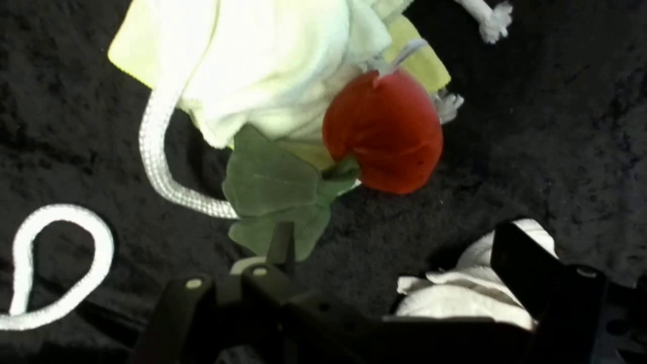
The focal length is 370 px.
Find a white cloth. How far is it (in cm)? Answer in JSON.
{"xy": [466, 292], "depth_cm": 30.6}
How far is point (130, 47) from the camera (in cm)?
25.1
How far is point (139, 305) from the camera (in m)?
0.36
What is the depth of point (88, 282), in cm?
33.5
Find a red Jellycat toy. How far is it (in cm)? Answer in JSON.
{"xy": [380, 120], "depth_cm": 20.9}
